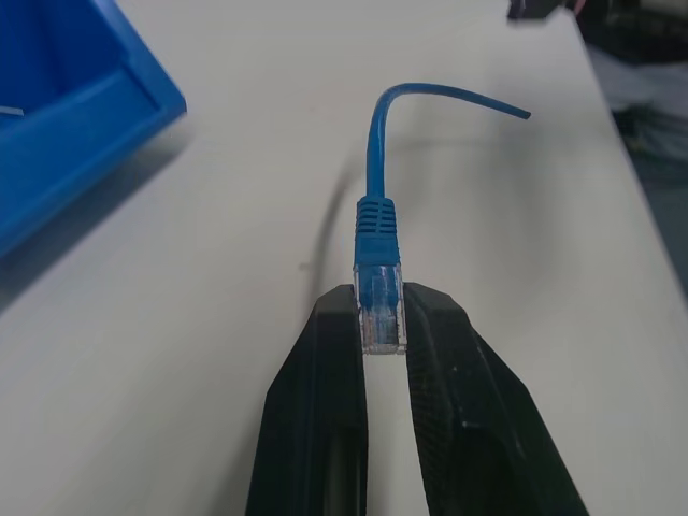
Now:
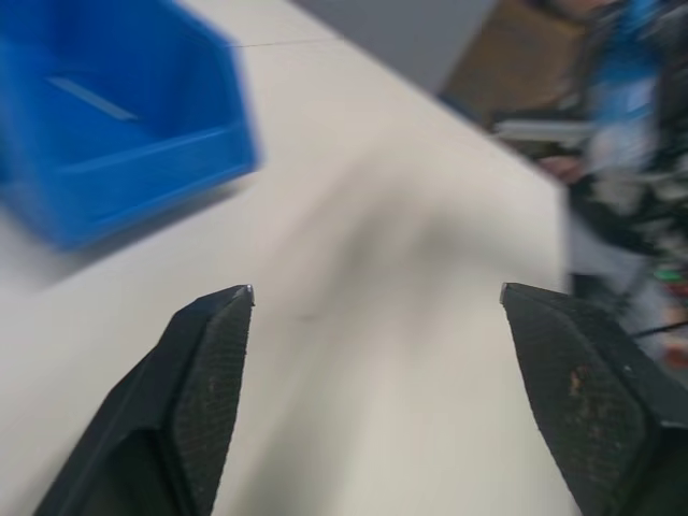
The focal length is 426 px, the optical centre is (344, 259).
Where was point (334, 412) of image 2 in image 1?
hidden
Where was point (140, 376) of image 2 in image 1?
on the gripper
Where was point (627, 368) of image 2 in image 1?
on the gripper
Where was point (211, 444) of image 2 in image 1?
on the gripper
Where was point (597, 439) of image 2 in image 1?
on the gripper
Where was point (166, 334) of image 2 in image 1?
on the gripper
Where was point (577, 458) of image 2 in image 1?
on the gripper
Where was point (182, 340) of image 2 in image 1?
on the gripper
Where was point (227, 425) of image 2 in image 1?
on the gripper
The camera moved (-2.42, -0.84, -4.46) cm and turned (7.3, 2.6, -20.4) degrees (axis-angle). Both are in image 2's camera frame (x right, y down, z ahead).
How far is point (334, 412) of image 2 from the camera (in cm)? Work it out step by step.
In image 1: hidden, so can't triangulate
Estimated depth ≈ 17.4 cm
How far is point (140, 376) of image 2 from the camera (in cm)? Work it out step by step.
In image 1: it moves with the camera, so can't triangulate
Estimated depth ≈ 6.5 cm
